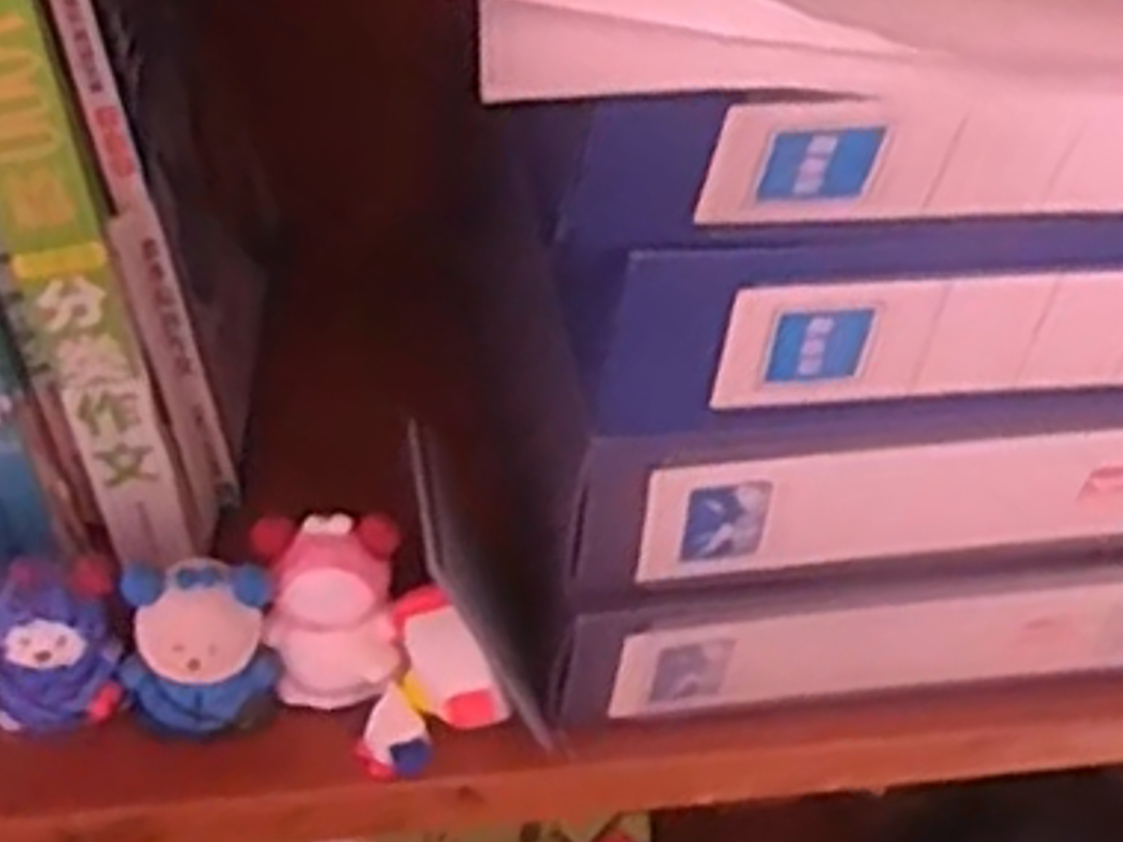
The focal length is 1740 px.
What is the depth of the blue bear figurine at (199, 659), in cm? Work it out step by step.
Edge pixels: (199, 558), (199, 738)
Real size: about 4.7 cm
Size in pixels = 738 - 558 = 180 px
Distance from the camera = focal length * real size / size in pixels = 1740 * 4.7 / 180 = 45.4 cm
